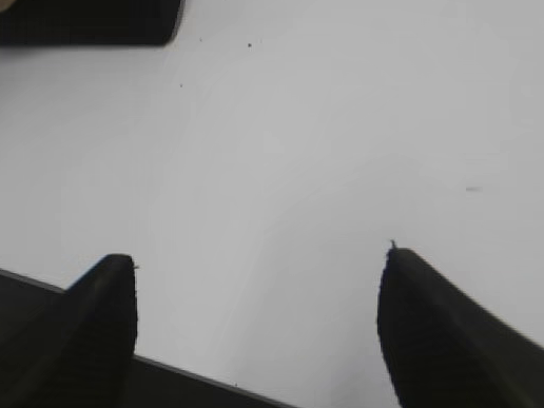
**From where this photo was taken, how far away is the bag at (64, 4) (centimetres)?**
About 38.2 cm from the camera.

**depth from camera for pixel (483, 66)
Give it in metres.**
About 0.396 m from the camera.

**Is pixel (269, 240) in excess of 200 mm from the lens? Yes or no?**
yes

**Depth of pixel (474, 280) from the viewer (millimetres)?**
Roughly 328 mm from the viewpoint.

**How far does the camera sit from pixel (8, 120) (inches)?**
I'd estimate 14.6 in.

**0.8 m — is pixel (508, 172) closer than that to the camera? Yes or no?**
yes

